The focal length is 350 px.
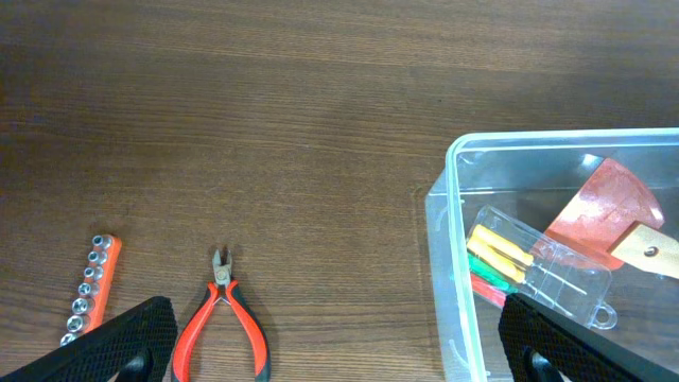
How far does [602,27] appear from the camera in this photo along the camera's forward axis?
391 mm

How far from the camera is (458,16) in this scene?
0.39 meters

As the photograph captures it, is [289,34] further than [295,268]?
Yes

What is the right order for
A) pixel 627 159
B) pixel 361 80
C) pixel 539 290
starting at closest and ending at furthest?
pixel 627 159, pixel 539 290, pixel 361 80

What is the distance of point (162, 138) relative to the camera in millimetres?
331

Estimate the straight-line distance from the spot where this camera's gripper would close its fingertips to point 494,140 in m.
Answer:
0.18

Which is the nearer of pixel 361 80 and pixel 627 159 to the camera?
pixel 627 159

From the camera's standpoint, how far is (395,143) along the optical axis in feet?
1.10

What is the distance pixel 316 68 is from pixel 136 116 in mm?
186

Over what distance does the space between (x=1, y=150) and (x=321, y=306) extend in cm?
33.5

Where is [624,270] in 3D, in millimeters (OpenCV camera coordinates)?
(252, 69, 304)

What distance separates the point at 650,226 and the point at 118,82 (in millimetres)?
502

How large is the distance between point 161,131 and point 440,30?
314 millimetres

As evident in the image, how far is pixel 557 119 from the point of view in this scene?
351mm

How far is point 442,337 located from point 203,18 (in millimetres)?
403

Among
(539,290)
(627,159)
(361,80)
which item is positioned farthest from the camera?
(361,80)

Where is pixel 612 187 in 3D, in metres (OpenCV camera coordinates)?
(0.215, -0.004, 0.270)

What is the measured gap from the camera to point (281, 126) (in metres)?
0.34

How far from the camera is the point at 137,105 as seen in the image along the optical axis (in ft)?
1.12

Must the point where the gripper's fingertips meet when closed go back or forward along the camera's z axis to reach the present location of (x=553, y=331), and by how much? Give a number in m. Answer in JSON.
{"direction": "back", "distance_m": 0.022}

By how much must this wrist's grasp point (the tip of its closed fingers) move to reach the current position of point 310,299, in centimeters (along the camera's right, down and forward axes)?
(-2.5, 5.6, 19.4)

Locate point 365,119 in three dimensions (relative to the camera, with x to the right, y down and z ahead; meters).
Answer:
(0.024, -0.073, 0.344)

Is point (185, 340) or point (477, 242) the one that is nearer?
point (185, 340)

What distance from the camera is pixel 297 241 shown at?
0.30 meters

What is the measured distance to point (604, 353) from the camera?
2.43 inches

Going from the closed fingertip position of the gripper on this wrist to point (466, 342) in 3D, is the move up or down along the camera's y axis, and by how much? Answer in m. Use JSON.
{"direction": "down", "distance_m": 0.052}

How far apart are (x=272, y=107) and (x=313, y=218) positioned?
4.78 inches
